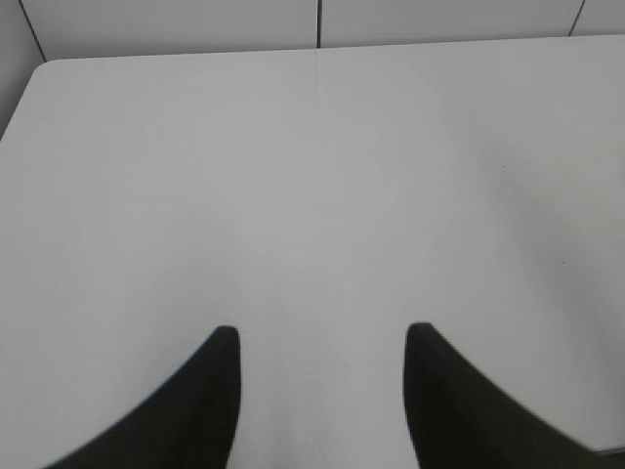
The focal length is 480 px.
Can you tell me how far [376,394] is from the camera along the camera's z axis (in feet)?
1.113

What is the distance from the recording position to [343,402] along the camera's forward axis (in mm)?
335

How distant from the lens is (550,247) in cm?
43.0

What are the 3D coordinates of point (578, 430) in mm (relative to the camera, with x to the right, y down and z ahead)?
(178, 142, 324)

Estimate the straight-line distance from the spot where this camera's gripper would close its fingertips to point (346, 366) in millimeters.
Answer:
245

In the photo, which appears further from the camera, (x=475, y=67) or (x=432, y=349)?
(x=475, y=67)

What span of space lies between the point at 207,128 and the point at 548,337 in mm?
396

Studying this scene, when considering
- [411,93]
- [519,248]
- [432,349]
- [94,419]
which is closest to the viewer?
[432,349]

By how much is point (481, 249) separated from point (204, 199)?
0.263 metres

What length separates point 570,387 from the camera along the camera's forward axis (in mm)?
344

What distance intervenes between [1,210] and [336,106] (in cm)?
36.6

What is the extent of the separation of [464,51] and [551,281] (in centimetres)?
38.4

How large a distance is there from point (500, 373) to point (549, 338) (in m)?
0.053

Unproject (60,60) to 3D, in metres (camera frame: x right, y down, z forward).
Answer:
(-0.333, -0.209, 0.640)

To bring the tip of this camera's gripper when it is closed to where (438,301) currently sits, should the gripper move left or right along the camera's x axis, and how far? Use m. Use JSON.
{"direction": "right", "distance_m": 0.100}

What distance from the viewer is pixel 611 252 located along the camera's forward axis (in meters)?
0.427

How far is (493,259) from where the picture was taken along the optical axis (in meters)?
0.421

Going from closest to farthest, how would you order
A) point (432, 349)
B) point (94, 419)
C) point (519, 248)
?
point (432, 349)
point (94, 419)
point (519, 248)

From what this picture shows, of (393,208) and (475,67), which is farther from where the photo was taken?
(475,67)

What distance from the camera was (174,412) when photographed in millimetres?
81

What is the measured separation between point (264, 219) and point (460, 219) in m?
0.185

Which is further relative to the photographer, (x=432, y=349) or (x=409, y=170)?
(x=409, y=170)

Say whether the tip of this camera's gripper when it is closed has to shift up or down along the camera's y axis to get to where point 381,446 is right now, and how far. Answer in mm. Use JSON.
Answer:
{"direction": "down", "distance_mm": 113}

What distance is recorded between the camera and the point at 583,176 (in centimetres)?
49.4

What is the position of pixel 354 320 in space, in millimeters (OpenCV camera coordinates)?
(33, 81, 378)

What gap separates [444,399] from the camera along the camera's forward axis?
9.0cm

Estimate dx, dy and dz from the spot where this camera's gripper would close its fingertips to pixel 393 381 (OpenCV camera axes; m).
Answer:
(0.055, 0.081, 0.226)
